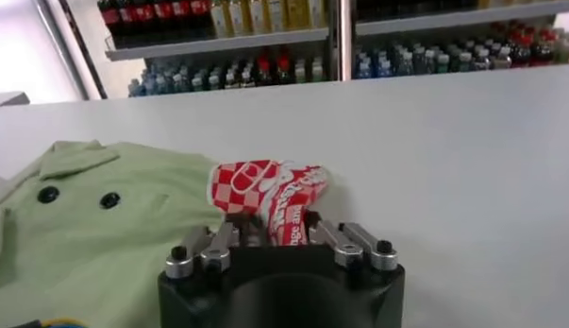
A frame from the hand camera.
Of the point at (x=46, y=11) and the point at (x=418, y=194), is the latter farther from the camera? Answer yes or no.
no
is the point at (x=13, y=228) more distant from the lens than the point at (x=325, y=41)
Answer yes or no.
no
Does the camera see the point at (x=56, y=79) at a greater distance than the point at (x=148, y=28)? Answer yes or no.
yes
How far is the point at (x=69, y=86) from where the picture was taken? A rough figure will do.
In this image, the depth of the point at (x=69, y=86) is roughly 7 ft.
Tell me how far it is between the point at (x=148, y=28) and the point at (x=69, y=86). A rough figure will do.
Straight-line distance, the point at (x=148, y=28) to the point at (x=69, y=86): 4 ft.
